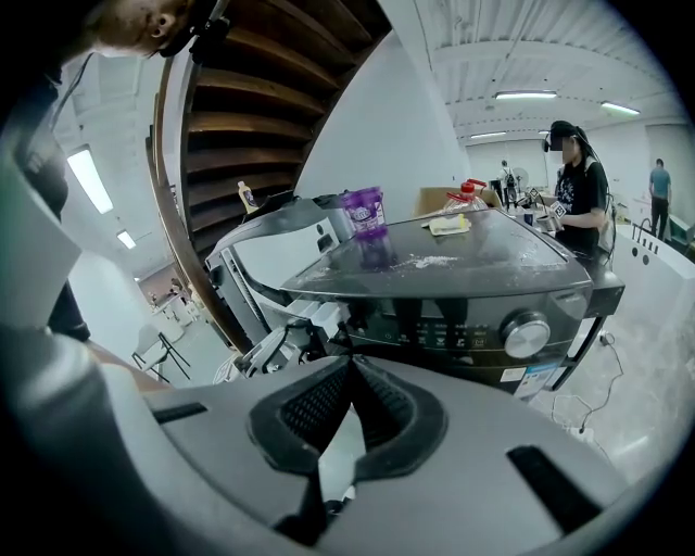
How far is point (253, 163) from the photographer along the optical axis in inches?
42.96

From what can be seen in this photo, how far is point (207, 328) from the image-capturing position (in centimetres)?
233.8

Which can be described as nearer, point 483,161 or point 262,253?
point 262,253

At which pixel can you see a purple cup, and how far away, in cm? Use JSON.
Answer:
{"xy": [364, 210], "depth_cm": 57.4}

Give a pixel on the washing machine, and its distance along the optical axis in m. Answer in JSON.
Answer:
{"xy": [456, 283], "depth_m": 0.196}

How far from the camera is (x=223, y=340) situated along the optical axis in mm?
1530

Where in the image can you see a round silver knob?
[527, 333]

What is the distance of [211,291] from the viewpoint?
3.902 ft

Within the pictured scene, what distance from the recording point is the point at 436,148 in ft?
3.508

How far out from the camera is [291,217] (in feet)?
2.058

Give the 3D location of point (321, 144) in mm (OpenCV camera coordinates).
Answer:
(-308, -1305, 1371)

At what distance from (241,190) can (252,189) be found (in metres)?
0.806

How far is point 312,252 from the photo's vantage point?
26.88 inches

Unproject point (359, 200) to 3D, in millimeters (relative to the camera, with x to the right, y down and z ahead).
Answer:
(26, -276, 569)

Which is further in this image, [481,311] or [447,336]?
[447,336]

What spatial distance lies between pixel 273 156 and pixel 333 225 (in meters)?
0.925

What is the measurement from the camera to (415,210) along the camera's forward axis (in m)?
0.993

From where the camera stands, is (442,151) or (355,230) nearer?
(355,230)

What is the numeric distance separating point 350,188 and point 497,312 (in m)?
1.635

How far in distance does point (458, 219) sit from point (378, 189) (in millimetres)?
334
